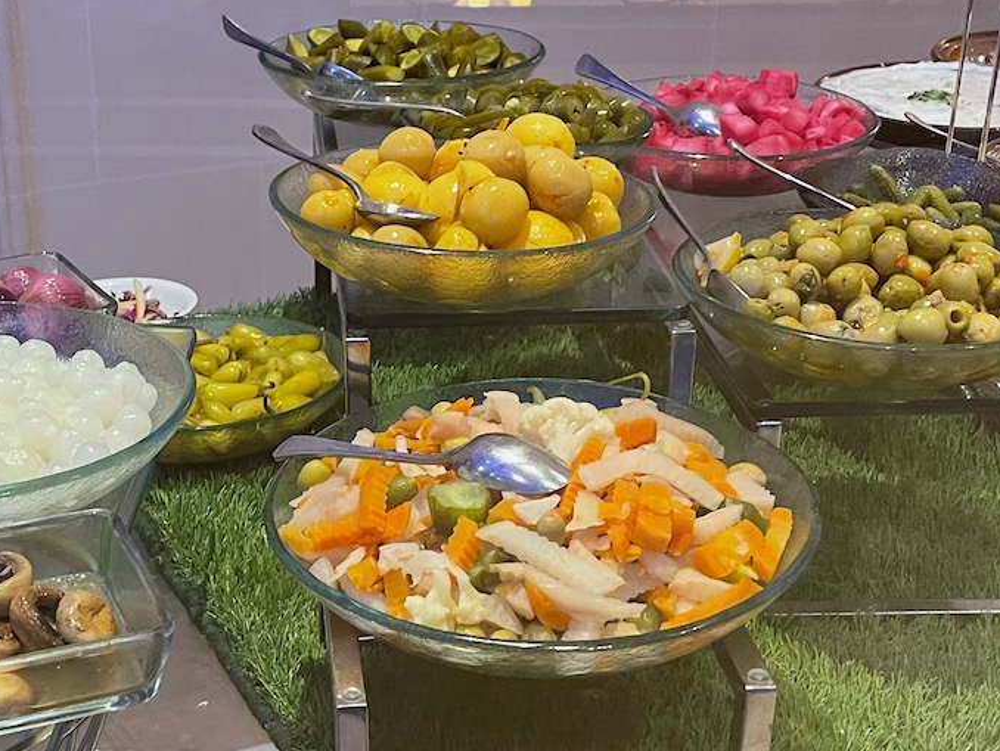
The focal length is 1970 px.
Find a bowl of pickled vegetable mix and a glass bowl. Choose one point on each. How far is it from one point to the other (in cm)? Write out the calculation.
Bowl of pickled vegetable mix: at (549, 555), depth ≈ 111.8 cm
Glass bowl: at (564, 652), depth ≈ 108.2 cm
Offset in the image plane ≈ 5.0 cm
Depth offset = 111.8 − 108.2 = 3.6 cm
Total distance = √(offset in the image plane² + depth offset²) = √(5.0² + 3.6²) = 6.2 cm
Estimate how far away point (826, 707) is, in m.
1.230
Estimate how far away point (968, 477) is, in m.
1.495
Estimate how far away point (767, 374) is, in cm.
138.5
